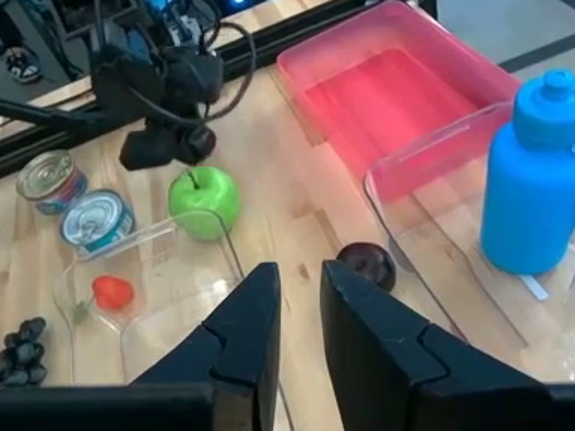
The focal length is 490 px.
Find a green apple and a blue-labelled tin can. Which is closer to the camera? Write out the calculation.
Green apple: pixel (206, 191), depth ≈ 52.8 cm
Blue-labelled tin can: pixel (99, 217), depth ≈ 58.6 cm
Compare the depths: 52.8 < 58.6
Answer: green apple
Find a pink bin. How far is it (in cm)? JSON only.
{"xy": [386, 78], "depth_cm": 66.0}
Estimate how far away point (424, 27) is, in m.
0.62
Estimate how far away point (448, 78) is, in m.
0.61
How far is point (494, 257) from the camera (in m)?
0.45
